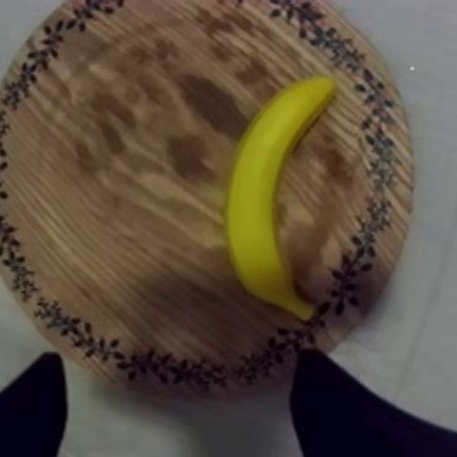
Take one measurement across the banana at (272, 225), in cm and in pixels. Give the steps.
True span ≈ 13.2 cm
Edges: (265, 300), (286, 89)
Apparent span = sqrt((286 - 265)^2 + (300 - 89)^2) = 212 px
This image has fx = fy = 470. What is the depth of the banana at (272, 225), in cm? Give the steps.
Distance from the camera = focal length * true span / apparent span = 470 * 13.2 / 212 = 29.3 cm
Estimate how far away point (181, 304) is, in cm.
32.9
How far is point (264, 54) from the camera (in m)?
0.296
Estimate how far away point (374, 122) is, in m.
0.275
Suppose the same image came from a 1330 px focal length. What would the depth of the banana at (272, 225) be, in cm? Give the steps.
Distance from the camera = focal length * true span / apparent span = 1330 * 13.2 / 212 = 82.8 cm
